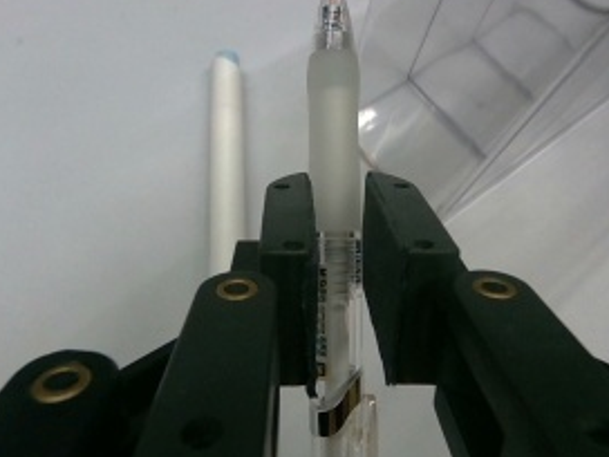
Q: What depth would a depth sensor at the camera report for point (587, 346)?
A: 174 millimeters
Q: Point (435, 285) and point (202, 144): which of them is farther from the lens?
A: Point (202, 144)
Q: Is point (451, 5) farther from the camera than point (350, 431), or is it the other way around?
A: Point (451, 5)
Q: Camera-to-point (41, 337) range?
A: 158 millimeters
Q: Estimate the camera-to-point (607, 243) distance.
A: 192 millimeters
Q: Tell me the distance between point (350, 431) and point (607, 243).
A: 150 millimeters
